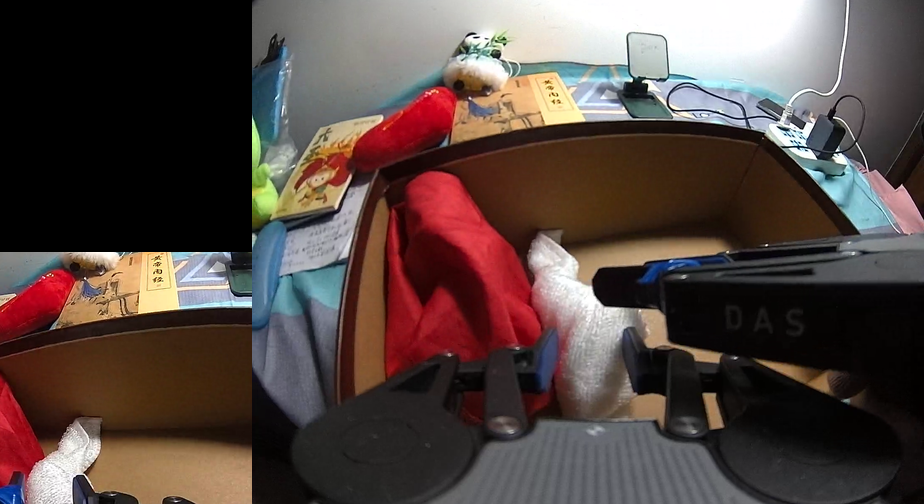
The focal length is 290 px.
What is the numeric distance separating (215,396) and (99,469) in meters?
0.119

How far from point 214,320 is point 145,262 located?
1.131 feet

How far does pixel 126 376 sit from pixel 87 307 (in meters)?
0.235

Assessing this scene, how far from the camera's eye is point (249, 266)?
42.3 centimetres

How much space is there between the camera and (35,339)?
225mm

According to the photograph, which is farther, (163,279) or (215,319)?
(163,279)

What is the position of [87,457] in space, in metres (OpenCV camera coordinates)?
(-0.032, 0.067, 0.243)

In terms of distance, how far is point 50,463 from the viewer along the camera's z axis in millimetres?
213

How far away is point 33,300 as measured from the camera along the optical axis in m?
0.433

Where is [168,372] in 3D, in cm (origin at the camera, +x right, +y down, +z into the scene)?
(3.4, -0.4, 22.8)

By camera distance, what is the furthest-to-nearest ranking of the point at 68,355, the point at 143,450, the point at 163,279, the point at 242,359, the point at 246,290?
the point at 163,279
the point at 246,290
the point at 143,450
the point at 68,355
the point at 242,359

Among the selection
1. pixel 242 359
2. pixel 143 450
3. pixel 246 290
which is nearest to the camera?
pixel 242 359

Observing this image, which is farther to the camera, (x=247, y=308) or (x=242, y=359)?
(x=242, y=359)

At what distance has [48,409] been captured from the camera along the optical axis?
0.875ft

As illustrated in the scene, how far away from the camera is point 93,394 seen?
0.827 feet

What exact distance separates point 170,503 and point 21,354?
18.5 centimetres

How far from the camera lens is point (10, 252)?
0.566m

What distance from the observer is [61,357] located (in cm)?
23.1

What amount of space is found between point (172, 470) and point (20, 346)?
0.535ft

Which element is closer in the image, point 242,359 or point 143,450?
point 242,359

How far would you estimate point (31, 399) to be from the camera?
0.260 m

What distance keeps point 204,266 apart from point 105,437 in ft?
1.152

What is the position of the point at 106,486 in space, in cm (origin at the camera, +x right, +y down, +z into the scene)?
(-1.4, 9.1, 23.7)
